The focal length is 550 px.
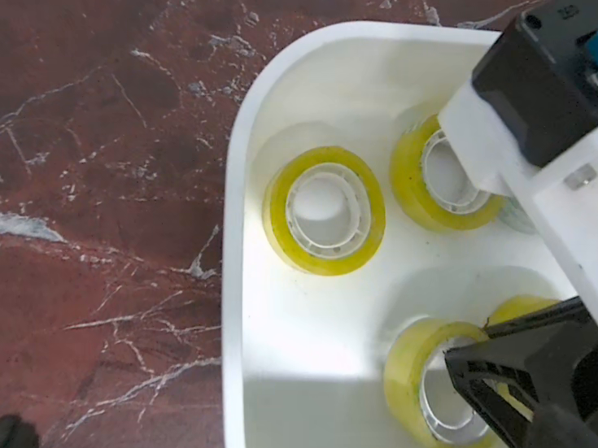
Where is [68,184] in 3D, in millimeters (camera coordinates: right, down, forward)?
(-91, -15, 214)

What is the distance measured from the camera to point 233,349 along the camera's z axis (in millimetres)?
166

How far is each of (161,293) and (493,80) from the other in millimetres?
147

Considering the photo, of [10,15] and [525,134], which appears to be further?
[10,15]

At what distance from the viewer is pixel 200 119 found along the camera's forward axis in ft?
0.752

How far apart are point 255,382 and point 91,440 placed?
0.063 m

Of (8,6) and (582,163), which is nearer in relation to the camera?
(582,163)

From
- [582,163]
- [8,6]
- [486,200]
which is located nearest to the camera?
[582,163]

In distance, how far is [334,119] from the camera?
9.48 inches

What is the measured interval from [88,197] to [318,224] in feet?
0.310

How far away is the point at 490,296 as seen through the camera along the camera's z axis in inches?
10.25

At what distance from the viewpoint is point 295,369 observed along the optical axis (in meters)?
0.235

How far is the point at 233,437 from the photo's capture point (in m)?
0.166

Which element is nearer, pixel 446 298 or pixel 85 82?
pixel 85 82

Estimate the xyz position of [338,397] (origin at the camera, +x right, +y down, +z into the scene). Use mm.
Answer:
(15, 64, 239)

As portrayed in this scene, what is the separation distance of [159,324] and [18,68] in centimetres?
11.0

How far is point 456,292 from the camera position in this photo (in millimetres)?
256

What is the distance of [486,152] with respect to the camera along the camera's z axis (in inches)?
5.88

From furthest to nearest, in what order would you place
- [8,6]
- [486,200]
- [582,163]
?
[486,200] → [8,6] → [582,163]

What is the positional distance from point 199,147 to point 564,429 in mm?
170

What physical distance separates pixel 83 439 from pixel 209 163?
0.350 ft

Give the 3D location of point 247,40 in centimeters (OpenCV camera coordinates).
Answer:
(-2.3, -7.7, 23.6)

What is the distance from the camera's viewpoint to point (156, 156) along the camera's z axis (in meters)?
0.224
